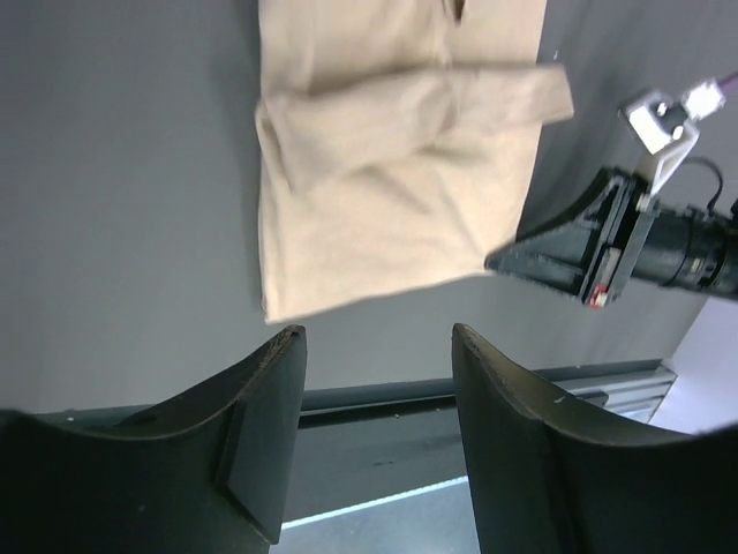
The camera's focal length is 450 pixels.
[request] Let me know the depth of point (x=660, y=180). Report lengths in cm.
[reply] 31.5cm.
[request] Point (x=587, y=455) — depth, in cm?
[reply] 5.1cm.
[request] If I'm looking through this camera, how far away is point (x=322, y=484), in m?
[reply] 0.430m.
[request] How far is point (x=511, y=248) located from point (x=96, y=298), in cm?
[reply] 29.8cm.
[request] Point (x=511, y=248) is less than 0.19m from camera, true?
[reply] No.
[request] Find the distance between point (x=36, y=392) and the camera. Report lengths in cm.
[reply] 26.8cm.
